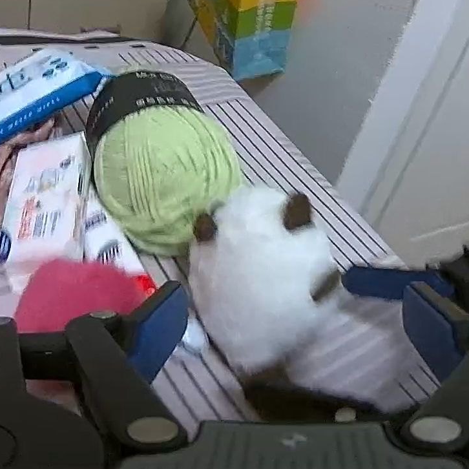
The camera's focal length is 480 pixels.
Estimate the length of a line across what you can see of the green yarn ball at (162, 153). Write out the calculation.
Real span ~ 7.5 cm
Edge pixels: (104, 208), (205, 114)
Span in the image = sqrt((205 - 104)**2 + (208 - 114)**2) = 138 px
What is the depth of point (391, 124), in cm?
73.9
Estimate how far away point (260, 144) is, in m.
0.389
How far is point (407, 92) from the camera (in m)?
0.706
